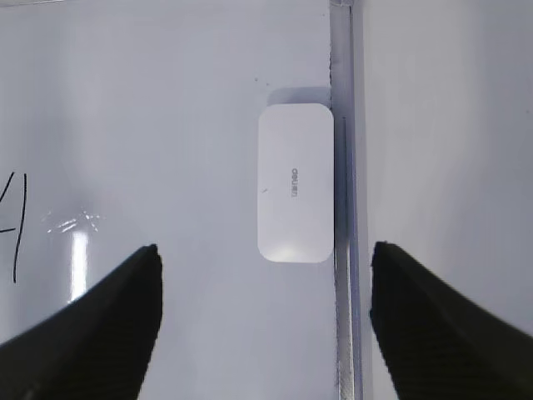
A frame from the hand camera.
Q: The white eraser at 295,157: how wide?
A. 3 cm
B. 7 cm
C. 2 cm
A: B.
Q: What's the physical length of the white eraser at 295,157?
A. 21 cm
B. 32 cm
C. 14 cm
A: C.
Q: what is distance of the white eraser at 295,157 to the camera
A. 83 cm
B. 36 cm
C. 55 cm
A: B.
